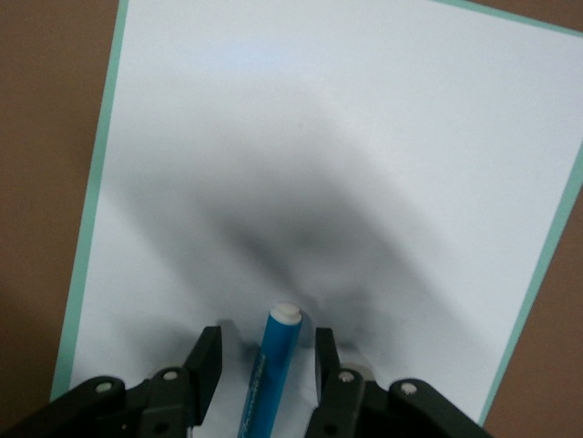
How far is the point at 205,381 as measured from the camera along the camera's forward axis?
5.09 inches

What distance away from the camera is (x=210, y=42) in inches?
6.18

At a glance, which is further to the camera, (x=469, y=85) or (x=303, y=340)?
(x=303, y=340)

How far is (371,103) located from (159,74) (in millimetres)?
97

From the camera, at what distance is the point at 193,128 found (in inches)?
6.41

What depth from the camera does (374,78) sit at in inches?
6.15

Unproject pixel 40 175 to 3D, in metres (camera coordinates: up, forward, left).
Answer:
(0.022, 0.170, 0.124)

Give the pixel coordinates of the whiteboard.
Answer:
[319, 164]

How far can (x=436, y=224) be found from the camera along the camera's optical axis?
0.539 feet

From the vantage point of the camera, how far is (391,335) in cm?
17.3

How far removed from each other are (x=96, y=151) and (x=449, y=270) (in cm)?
17.8

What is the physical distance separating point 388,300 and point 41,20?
0.680 feet

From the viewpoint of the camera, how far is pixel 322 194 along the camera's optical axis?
165mm

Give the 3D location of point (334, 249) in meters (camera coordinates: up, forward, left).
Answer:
(-0.014, 0.168, -0.020)

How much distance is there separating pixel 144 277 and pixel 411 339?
13.6 cm

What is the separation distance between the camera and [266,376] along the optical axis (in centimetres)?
16.4
